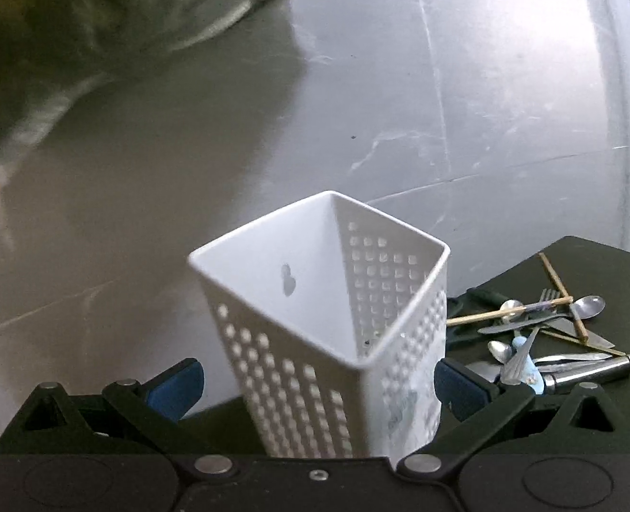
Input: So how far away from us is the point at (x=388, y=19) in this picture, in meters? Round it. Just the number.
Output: 0.28
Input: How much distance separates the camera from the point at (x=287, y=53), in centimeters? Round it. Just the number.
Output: 25
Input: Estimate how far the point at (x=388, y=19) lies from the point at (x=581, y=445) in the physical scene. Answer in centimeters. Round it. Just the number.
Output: 35
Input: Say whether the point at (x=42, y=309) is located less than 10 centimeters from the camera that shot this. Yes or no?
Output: no
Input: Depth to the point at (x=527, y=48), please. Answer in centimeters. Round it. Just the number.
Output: 38
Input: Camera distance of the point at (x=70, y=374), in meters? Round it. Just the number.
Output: 0.23
